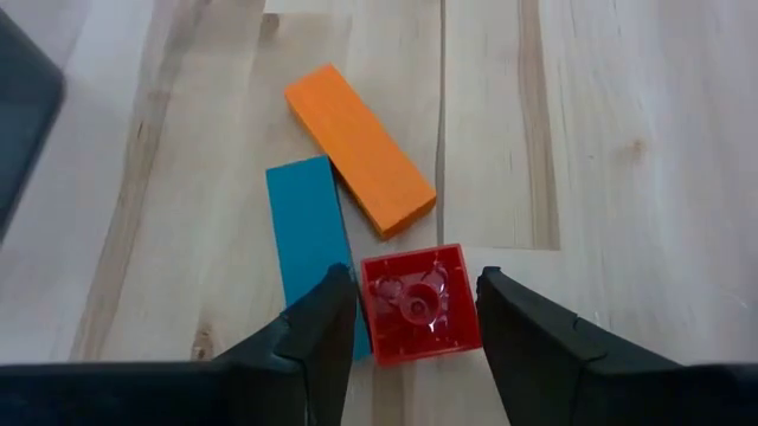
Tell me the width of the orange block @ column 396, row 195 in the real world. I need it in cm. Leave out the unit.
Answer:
2.3
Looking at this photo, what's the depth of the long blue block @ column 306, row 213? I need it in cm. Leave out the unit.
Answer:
13.5
